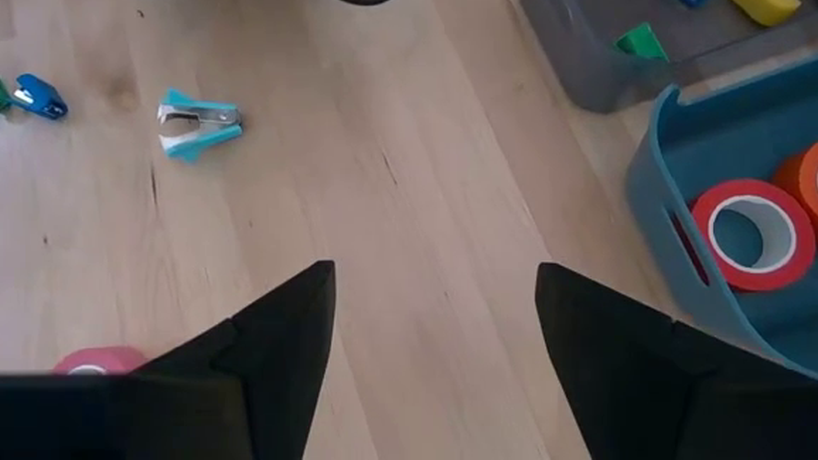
If this photo were rotated 90 degrees clockwise, would the teal staple remover end up nearer the top or bottom?
top
Starting from the centre of the picture, which direction leads away from the teal bin at (721, 139), right or left?
left
Which side of the red tape roll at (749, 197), right or left in the camera view, faces away from the teal staple remover?
right
Which half, bottom or top, does the red tape roll occupy after the frame is given a three-quarter turn anticlockwise?
bottom
